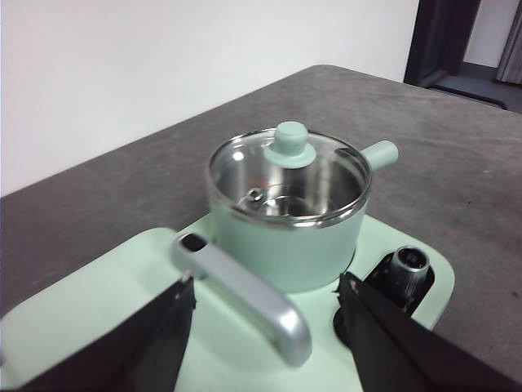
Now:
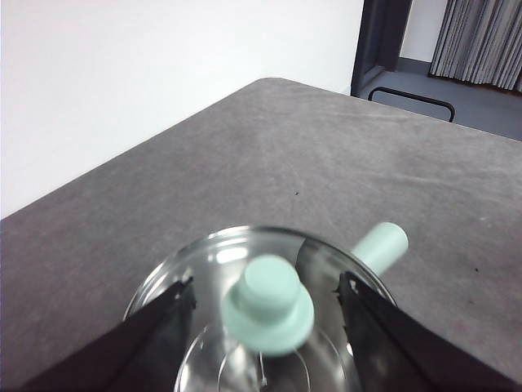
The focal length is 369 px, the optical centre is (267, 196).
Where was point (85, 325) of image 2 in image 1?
[174, 207]
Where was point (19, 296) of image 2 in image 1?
[131, 190]
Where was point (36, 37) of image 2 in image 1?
[152, 18]
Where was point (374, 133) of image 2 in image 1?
[407, 108]
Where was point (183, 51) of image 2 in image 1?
[251, 36]
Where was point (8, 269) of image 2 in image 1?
[123, 175]
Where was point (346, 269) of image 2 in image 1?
[345, 152]
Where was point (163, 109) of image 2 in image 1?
[233, 82]
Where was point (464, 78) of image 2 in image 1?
out of view
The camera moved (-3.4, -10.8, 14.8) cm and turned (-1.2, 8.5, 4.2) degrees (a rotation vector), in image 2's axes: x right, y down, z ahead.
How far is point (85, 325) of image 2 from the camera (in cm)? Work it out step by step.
In image 1: (174, 207)
Lens distortion: small
With the camera's turn undone = (174, 207) rotated by (1.2, -8.5, -4.2) degrees = (114, 209)
Shift in y = 209 − 325 = -116 px
Pixels from centre = 209 − 196 = 13 px
Depth = (focal length × move down − pixels from centre × move ahead) ÷ shift = (369 × (-10.8) − 13 × 14.8) ÷ (-116) = (-3985.2 − 192.4) ÷ (-116) = -4177.6 ÷ (-116) = 36.0 cm
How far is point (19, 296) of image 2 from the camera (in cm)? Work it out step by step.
In image 1: (131, 190)
Lens distortion: small
With the camera's turn undone = (131, 190) rotated by (1.2, -8.5, -4.2) degrees = (64, 194)
Shift in y = 194 − 296 = -102 px
Pixels from centre = 194 − 196 = -2 px
Depth = (focal length × move down − pixels from centre × move ahead) ÷ shift = (369 × (-10.8) − (-2) × 14.8) ÷ (-102) = (-3985.2 − (-29.6)) ÷ (-102) = -3955.6 ÷ (-102) = 38.8 cm
